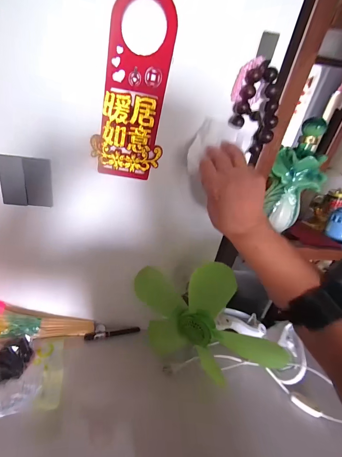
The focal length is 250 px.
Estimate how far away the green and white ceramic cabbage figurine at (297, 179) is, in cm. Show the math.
Edge pixels: (327, 127), (264, 207)
Physical size: about 22.1 cm
Apparent size = sqrt((327 - 264)^2 + (207 - 127)^2) = 102 px
Depth = focal length * physical size / apparent size = 250 * 22.1 / 102 = 54.2 cm
